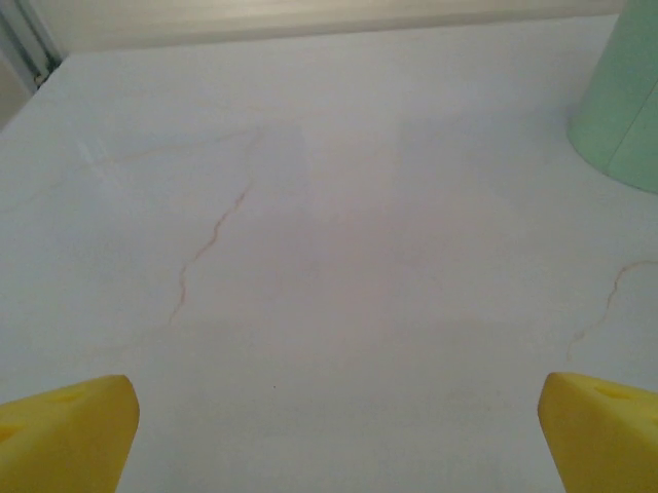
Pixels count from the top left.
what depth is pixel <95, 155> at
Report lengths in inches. 11.2
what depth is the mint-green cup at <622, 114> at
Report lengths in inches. 8.6
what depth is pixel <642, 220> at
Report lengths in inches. 8.5
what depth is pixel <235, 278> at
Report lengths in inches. 8.2
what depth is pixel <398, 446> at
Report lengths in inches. 6.0
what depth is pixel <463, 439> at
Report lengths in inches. 6.0
